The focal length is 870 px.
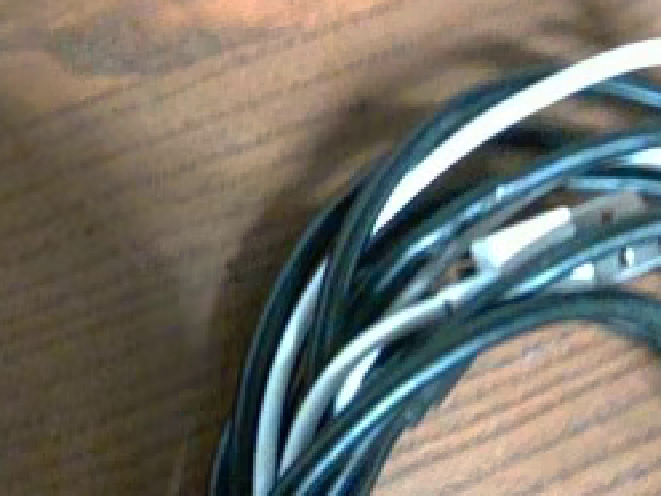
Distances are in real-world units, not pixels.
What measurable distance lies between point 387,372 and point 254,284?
3.3cm

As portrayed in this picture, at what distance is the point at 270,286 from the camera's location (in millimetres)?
147

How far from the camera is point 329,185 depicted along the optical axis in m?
0.153

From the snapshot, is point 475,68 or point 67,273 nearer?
point 67,273

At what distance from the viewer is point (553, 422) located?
0.519 feet

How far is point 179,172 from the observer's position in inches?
5.72

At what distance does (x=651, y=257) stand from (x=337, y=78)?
0.061m

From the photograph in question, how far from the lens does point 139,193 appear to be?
0.142m

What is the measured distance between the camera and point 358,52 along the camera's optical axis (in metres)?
0.160

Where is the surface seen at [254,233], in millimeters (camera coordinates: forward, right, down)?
(147, -13, -2)

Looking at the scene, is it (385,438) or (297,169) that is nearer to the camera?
(385,438)

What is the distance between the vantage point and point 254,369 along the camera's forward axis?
0.132 m

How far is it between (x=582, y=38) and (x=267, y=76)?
0.062m

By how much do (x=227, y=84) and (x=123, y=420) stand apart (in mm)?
60

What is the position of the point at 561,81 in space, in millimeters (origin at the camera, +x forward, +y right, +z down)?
(146, 35, -26)

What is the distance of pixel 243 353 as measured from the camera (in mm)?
143

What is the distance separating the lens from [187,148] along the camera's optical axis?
147 mm

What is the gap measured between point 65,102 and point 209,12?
3.1 centimetres

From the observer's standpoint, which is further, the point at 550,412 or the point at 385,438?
the point at 550,412

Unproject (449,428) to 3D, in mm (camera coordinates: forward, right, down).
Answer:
(152, 19, 30)

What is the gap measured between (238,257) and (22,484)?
0.166 feet
